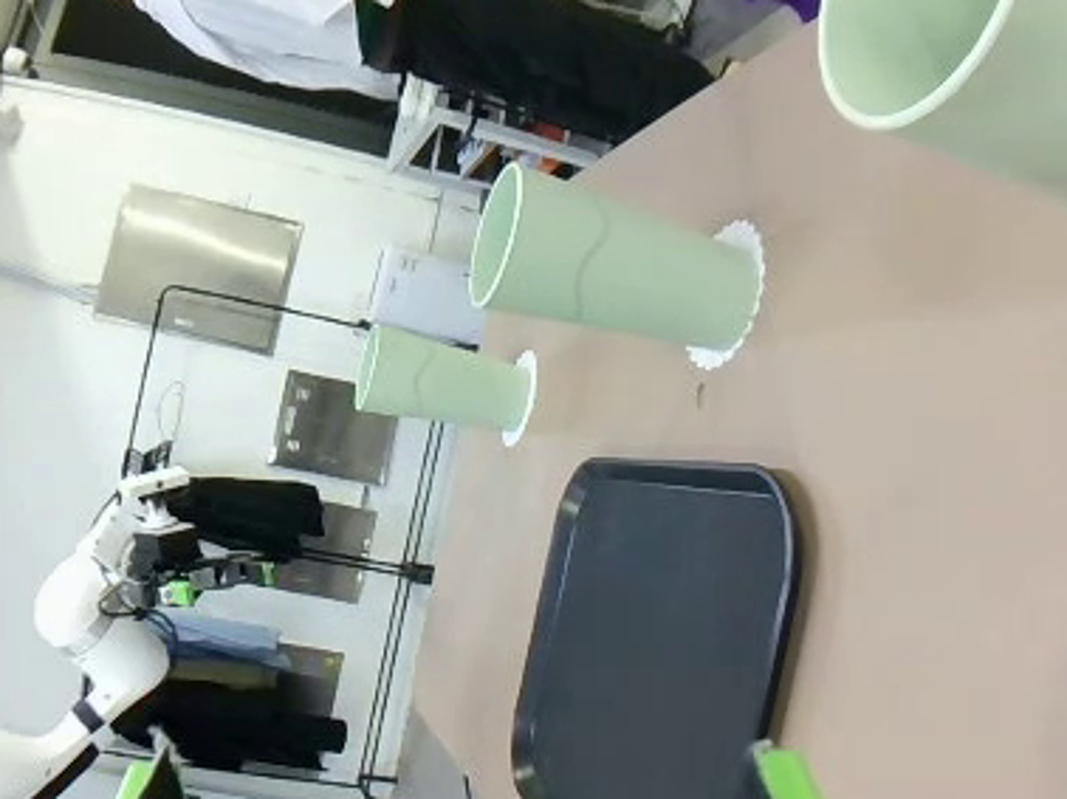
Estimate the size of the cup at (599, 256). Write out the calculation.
Physical span: about 17.6 cm
Edges: (477, 232), (759, 288)
Apparent span = sqrt((759 - 477)^2 + (288 - 232)^2) = 288 px
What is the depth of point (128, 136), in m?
4.17
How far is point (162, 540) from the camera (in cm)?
109.6
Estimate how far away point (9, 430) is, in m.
4.11
